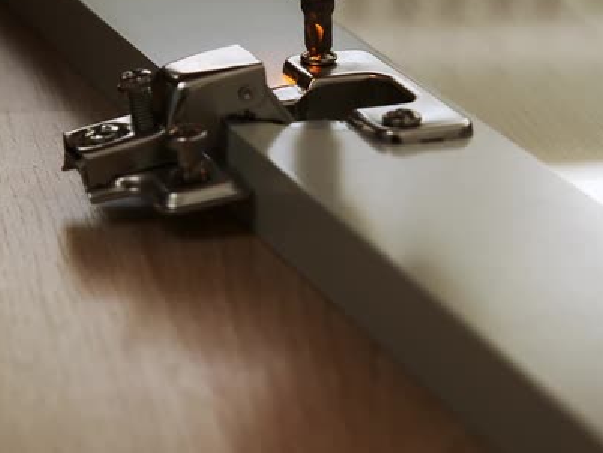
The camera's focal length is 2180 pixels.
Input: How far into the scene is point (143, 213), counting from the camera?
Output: 372mm
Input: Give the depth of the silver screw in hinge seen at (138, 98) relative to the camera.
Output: 375mm
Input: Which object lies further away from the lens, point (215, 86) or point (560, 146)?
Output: Point (560, 146)
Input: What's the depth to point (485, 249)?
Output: 328mm
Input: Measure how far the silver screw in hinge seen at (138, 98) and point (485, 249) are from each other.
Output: 78mm
